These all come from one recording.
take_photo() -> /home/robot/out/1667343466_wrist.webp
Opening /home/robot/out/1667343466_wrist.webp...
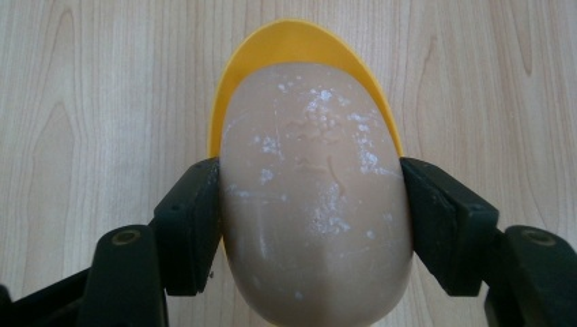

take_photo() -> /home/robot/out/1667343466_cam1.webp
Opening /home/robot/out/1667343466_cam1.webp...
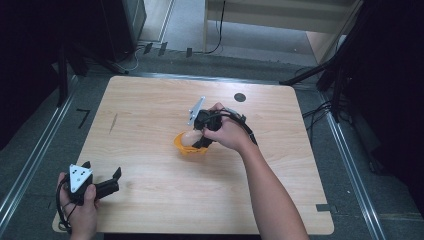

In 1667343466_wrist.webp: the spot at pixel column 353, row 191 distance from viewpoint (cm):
7.6
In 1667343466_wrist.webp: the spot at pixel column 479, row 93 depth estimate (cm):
17.9
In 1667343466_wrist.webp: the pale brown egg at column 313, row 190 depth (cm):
7.3
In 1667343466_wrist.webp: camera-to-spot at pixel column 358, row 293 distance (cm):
7.3
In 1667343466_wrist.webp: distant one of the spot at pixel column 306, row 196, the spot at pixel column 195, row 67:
spot at pixel column 195, row 67
